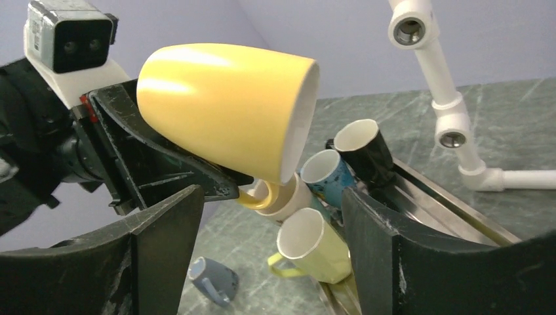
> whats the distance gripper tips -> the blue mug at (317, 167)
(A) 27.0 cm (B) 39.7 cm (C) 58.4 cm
(B) 39.7 cm
